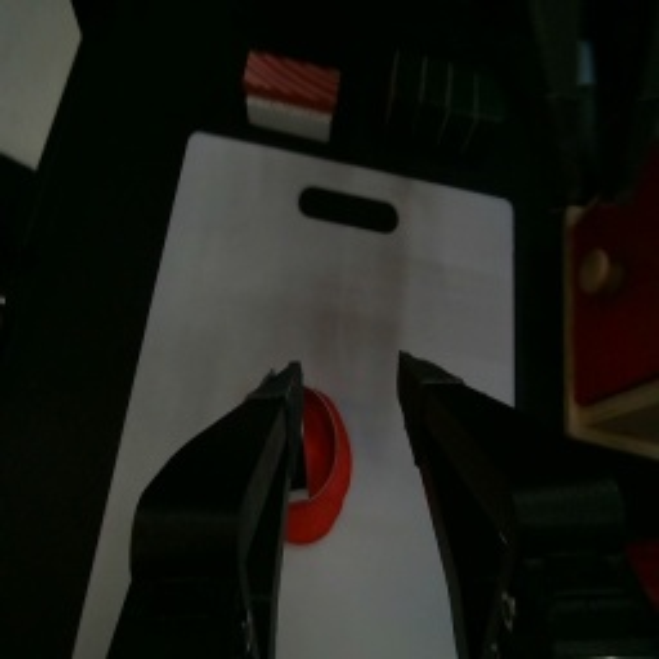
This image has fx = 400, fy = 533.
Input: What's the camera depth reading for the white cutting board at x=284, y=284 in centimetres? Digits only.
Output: 33.8
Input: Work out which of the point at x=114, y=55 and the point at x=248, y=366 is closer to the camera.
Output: point at x=248, y=366
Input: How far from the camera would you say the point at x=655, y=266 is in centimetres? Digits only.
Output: 27.6
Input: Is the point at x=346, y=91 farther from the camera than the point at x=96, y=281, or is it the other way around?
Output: point at x=346, y=91
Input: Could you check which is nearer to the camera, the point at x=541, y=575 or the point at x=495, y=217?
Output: point at x=541, y=575
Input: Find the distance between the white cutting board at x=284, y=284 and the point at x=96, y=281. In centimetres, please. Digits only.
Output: 15.3
